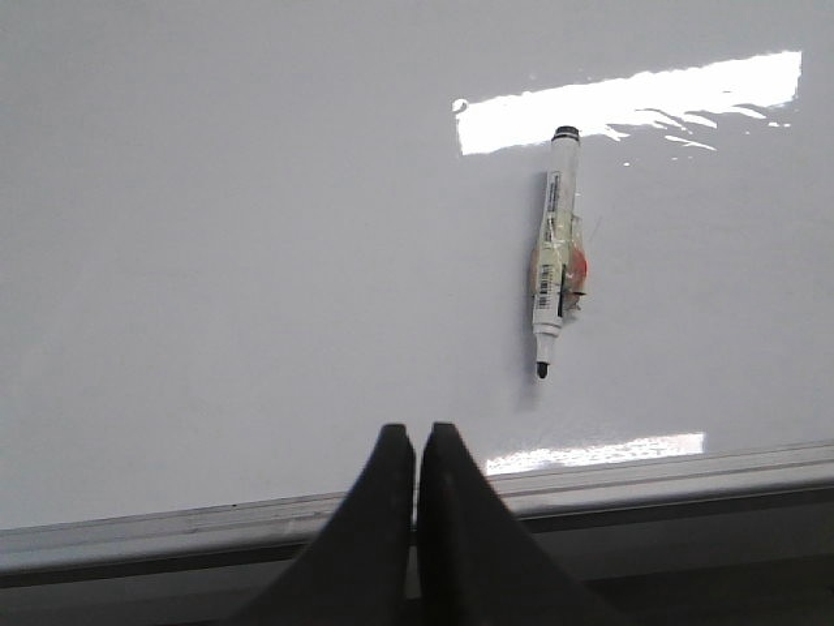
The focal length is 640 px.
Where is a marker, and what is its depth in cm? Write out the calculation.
Location: (554, 248)
Edge pixels: (545, 376), (563, 126)
Apparent size = √((563 − 545)² + (376 − 126)²) = 251 px
Real size ≈ 13.3 cm
Distance from the camera = focal length × real size ÷ apparent size = 640 × 13.3 ÷ 251 = 33.9 cm
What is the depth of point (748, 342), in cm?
33.2
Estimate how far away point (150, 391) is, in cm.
33.0
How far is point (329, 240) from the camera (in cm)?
35.5
